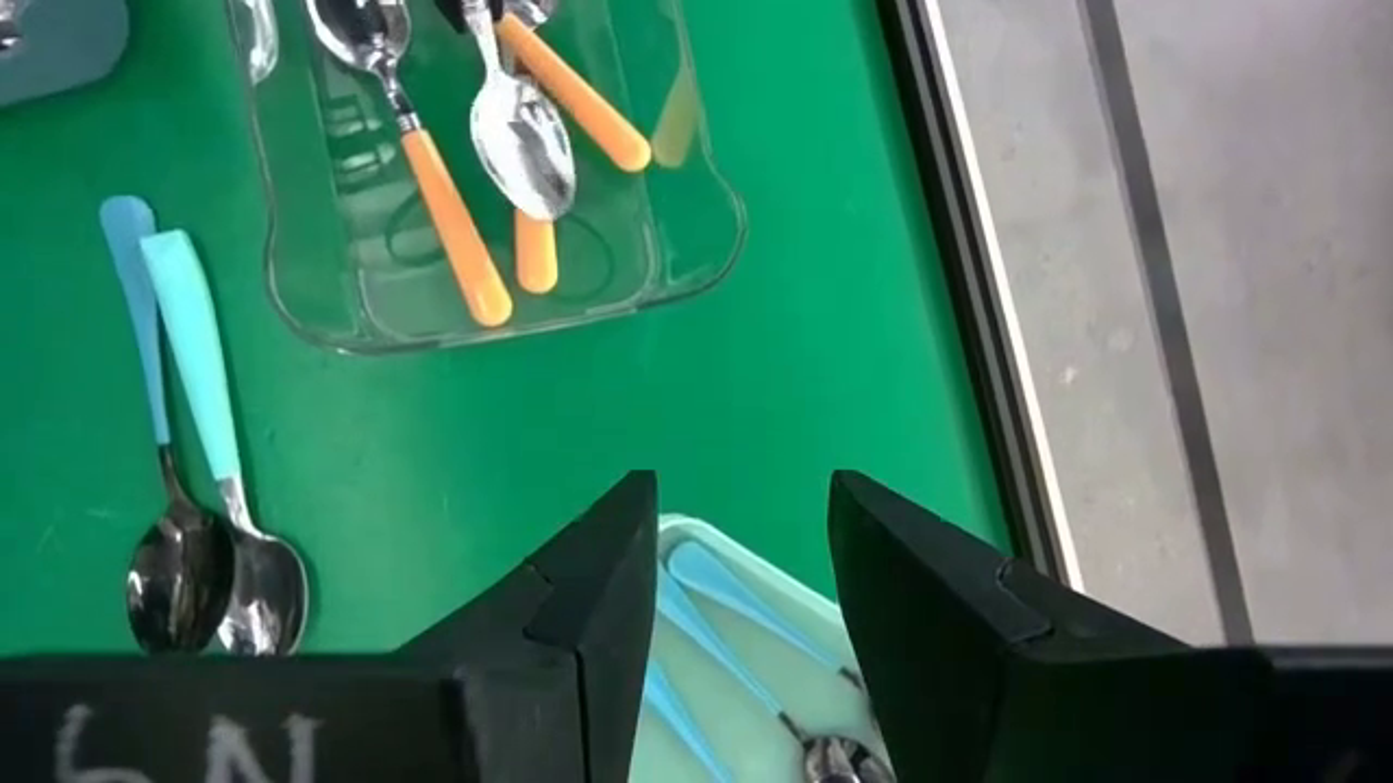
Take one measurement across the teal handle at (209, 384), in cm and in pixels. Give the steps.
True size ≈ 10.9 cm
Edge pixels: (164, 234), (237, 475)
Size in pixels = √((237 − 164)² + (475 − 234)²) = 252 px
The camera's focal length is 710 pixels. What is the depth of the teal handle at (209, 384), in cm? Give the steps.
Depth = focal length × true size / size in pixels = 710 × 10.9 / 252 = 30.7 cm
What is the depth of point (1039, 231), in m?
1.447
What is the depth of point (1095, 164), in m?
1.491
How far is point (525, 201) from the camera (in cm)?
33.2
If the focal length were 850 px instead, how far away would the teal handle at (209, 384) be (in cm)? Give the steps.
Depth = focal length × true size / size in pixels = 850 × 10.9 / 252 = 36.8 cm
